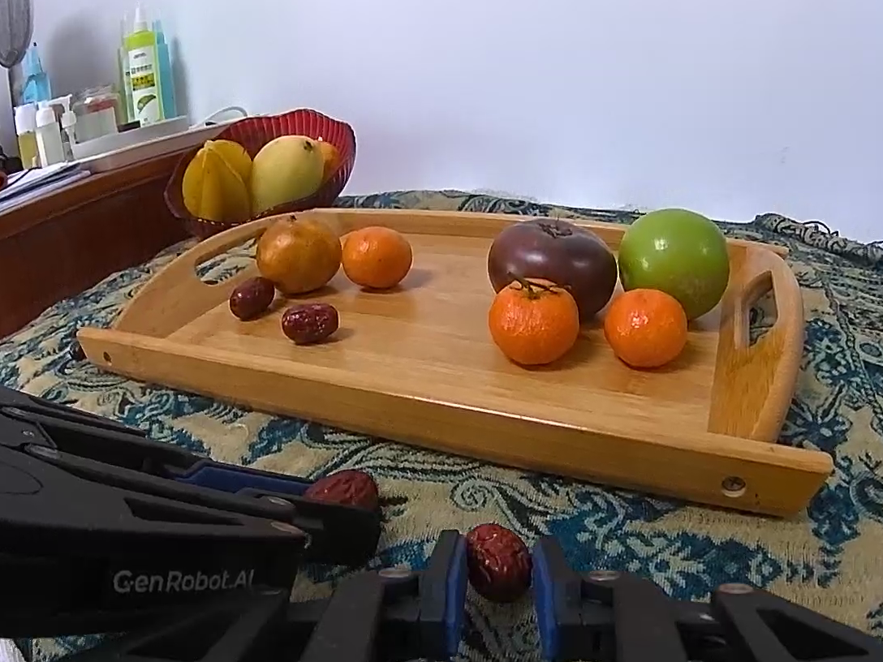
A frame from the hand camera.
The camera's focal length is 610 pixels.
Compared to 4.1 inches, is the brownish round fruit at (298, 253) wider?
no
